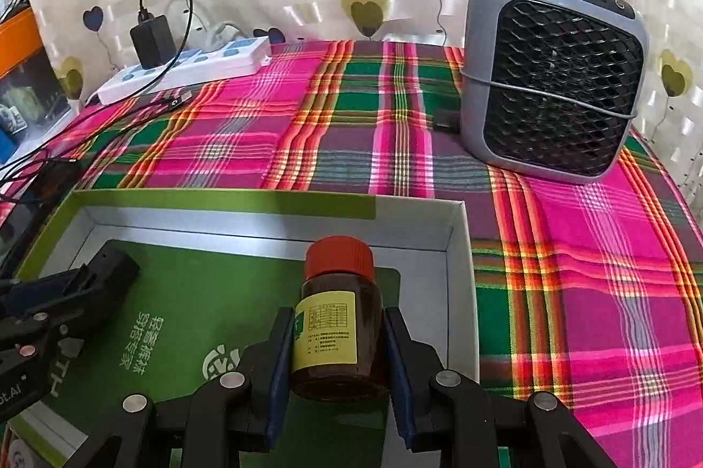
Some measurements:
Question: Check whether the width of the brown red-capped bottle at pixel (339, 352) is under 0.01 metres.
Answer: nope

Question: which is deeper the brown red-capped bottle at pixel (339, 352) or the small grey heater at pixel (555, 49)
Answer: the small grey heater

